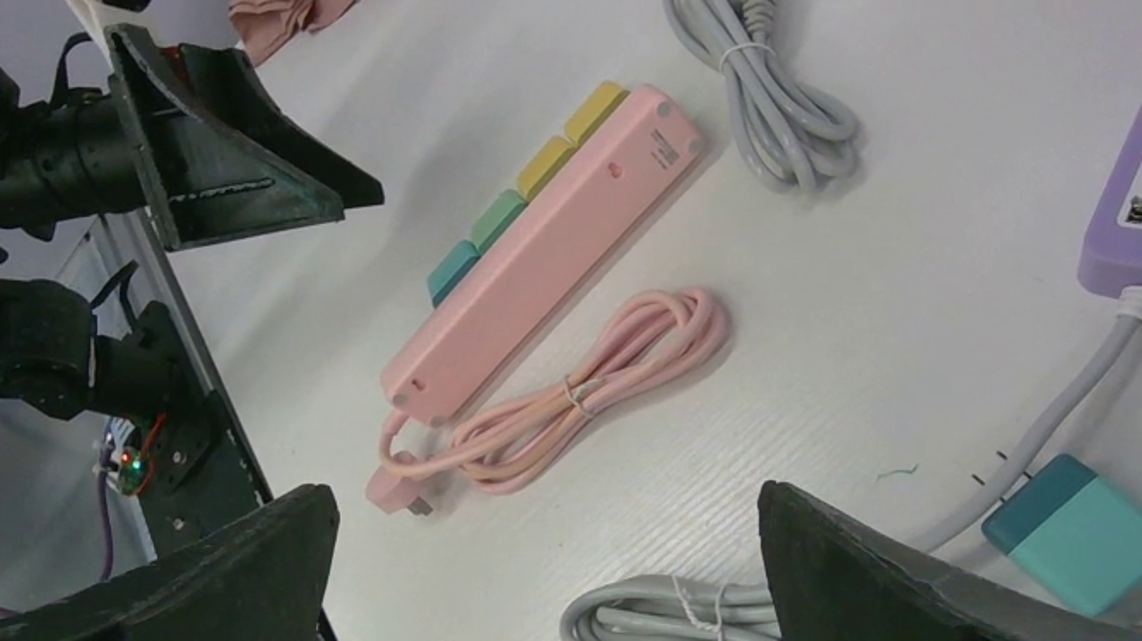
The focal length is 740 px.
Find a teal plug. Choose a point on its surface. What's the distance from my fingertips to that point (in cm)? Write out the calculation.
Where the fingertips would meet: at (542, 496), depth ≈ 15.0 cm
Teal plug: at (1069, 529), depth ≈ 25.6 cm
Ahead = object depth − fingertip depth = 25.6 − 15.0 = 10.6 cm
Right of the fingertips ≈ 18.3 cm
Down from the fingertips ≈ 2.4 cm
Distance = √(ahead² + right² + down²) = √(10.6² + 18.3² + 2.4²) = 21.3 cm
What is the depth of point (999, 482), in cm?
28.0
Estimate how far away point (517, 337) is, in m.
0.43
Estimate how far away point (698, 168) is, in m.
0.41
